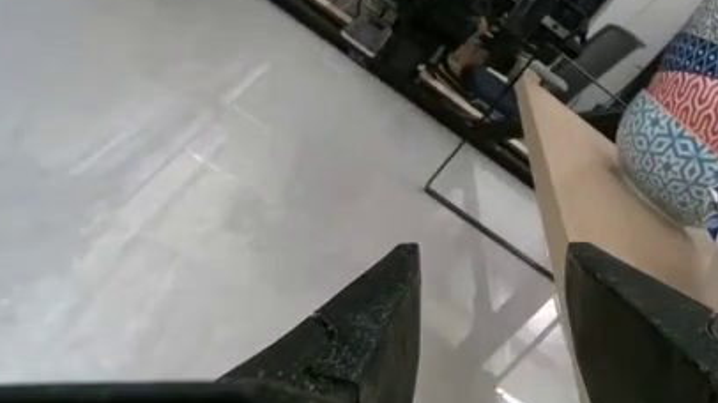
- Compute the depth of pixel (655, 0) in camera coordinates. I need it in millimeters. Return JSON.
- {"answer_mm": 3296}
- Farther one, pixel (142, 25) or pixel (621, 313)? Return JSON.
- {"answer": "pixel (142, 25)"}
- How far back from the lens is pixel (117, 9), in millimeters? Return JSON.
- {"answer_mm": 480}
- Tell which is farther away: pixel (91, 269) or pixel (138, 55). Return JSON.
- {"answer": "pixel (138, 55)"}
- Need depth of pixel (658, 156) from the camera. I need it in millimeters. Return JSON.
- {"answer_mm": 311}
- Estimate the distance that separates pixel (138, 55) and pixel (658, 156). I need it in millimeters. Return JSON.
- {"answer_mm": 372}
